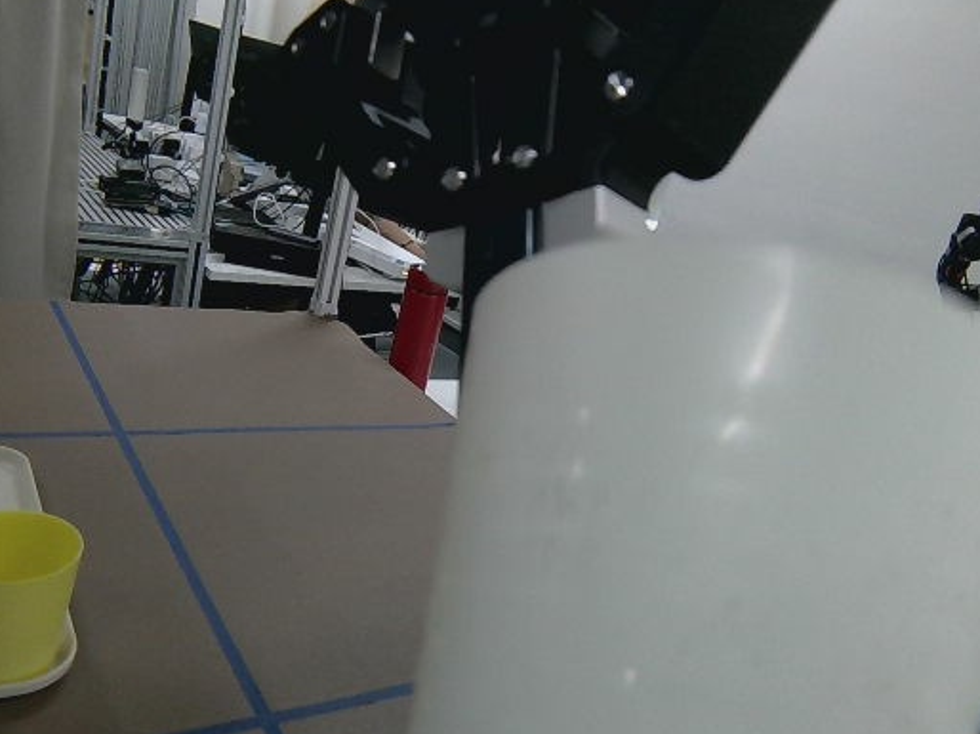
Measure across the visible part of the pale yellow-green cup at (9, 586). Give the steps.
Real span ≈ 9.7 cm
Endpoints: (9, 511), (9, 681)
Span in the image = 681 − 511 = 170 px
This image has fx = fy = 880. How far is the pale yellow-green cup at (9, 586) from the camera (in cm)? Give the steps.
Distance from the camera = focal length × real span ÷ span in the image = 880 × 9.7 ÷ 170 = 50.2 cm
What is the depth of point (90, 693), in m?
0.524
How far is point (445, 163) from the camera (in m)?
0.174
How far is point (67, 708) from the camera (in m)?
0.509
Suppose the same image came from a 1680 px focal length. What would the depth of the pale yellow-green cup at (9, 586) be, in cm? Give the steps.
Distance from the camera = focal length × real span ÷ span in the image = 1680 × 9.7 ÷ 170 = 95.9 cm
